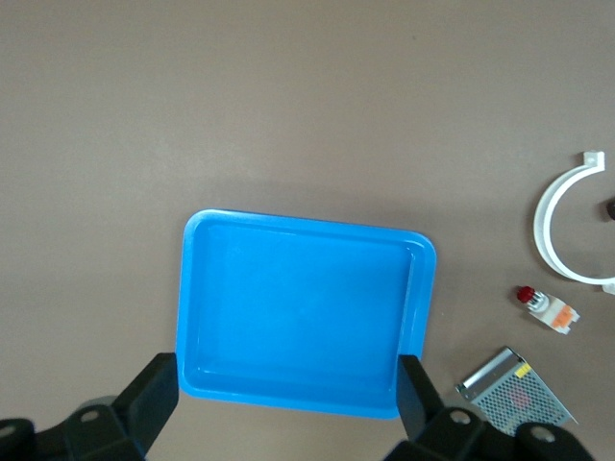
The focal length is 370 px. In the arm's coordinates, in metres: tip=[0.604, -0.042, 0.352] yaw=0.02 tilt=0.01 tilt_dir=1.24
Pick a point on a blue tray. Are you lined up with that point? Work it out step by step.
Blue tray: pixel (302, 309)
Where the gripper would land: (302, 259)
Error right in the picture ≈ -0.002 m
Error up in the picture ≈ -0.073 m
Picture right, in the arm's axes = (cos(yaw), sin(yaw)) = (cos(0.02), sin(0.02)) = (1.000, 0.020)
Picture up, in the arm's axes = (-sin(yaw), cos(yaw)) = (-0.020, 1.000)
Move = error right × picture right + error up × picture up = -0.002 × (1.000, 0.020) + (-0.073) × (-0.020, 1.000) = (-0.001, -0.073) m
Goal = tip + move = (0.604, -0.042) + (-0.001, -0.073) = (0.603, -0.115) m
Distance to move = √((-0.001)² + (-0.073)²) = 0.073 m
Lined up (within 0.02 m)? 0.073 ≥ 0.02, so no
